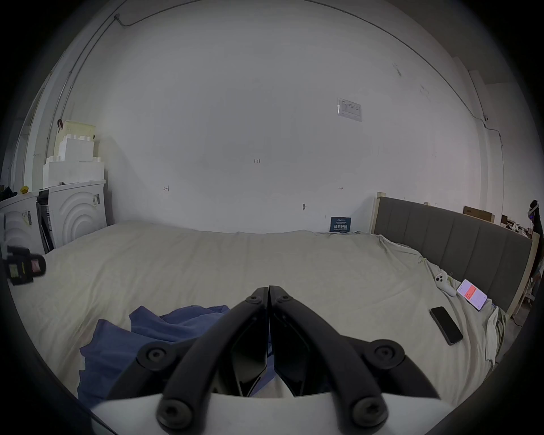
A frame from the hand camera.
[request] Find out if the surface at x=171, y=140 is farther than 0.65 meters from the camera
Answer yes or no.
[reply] Yes.
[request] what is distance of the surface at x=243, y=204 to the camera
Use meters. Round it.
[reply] 1.05 meters.
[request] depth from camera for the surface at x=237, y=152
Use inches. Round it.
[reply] 38 inches.
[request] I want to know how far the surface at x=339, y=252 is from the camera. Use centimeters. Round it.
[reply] 74 centimeters.
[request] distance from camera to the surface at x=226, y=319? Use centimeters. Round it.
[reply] 6 centimeters.
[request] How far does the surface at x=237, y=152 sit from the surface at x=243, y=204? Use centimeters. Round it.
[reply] 34 centimeters.
